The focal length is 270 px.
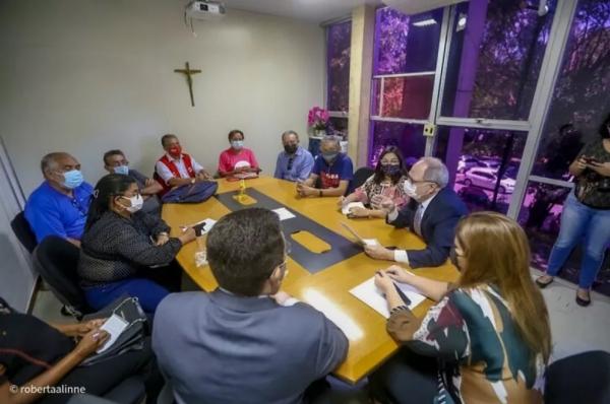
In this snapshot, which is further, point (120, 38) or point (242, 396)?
point (120, 38)

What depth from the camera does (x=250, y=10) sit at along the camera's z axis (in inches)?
138

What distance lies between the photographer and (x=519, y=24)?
245 cm

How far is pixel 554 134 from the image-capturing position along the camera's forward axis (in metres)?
2.30

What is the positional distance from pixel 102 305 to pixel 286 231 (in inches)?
42.5

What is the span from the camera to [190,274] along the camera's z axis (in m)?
1.37

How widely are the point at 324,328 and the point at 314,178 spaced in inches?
80.8

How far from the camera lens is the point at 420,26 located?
3193 mm

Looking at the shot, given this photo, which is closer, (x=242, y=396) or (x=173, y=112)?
(x=242, y=396)

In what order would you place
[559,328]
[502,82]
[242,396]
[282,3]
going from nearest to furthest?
[242,396], [559,328], [502,82], [282,3]

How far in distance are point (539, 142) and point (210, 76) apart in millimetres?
3653

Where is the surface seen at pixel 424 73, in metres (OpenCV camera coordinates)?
(1.40, -1.51, 3.14)

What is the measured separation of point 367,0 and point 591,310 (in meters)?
3.71

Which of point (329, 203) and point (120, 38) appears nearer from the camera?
point (329, 203)

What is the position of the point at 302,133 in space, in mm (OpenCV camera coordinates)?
(-43, -1160, 4520)

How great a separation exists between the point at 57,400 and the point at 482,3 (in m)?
4.08

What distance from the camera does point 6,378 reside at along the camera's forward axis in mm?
803

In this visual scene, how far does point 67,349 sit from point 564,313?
120 inches

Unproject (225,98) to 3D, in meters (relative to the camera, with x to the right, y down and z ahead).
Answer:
(-1.10, -1.42, 3.69)

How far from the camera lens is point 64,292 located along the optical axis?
1327mm

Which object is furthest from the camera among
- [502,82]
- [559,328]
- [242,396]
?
[502,82]

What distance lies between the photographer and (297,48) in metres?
4.04

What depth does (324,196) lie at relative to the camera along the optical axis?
7.88 feet
